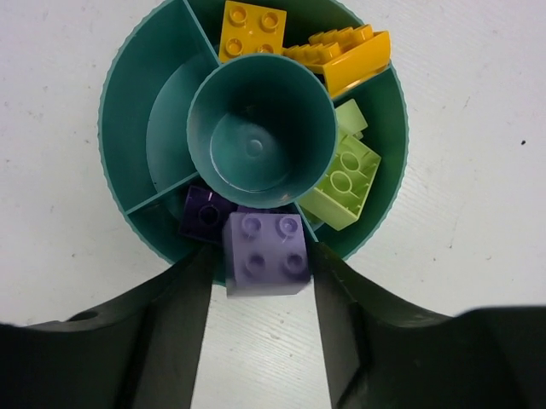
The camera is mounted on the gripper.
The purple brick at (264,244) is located 1 in from the end effector's fingertips.
